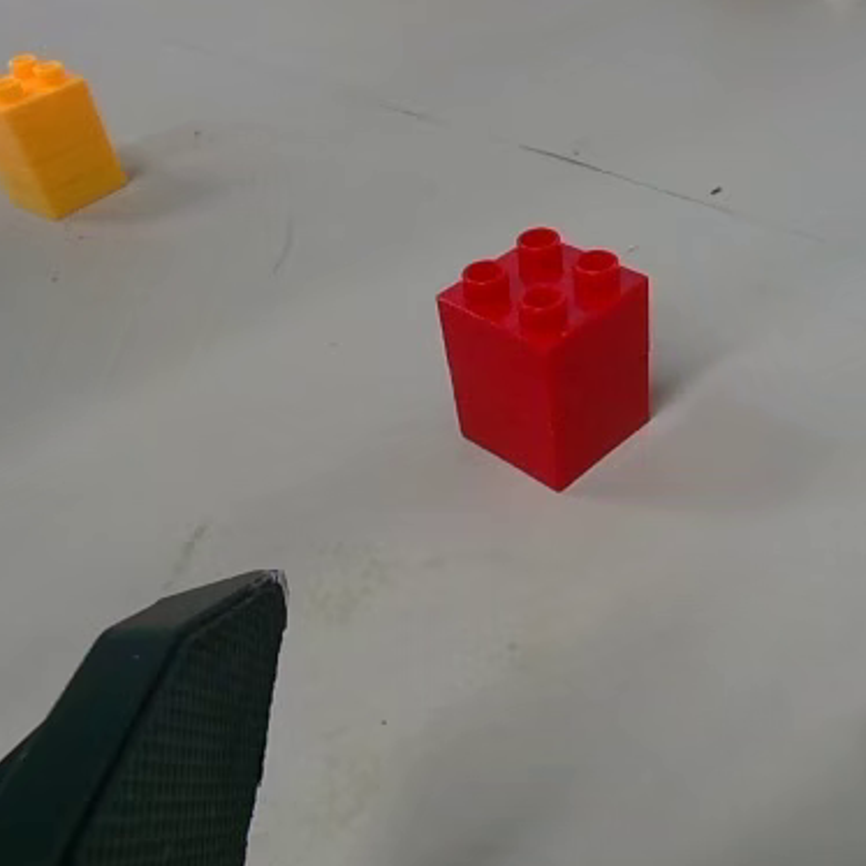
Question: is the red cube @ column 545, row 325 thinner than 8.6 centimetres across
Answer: yes

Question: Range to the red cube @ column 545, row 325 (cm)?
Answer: 17.4 centimetres

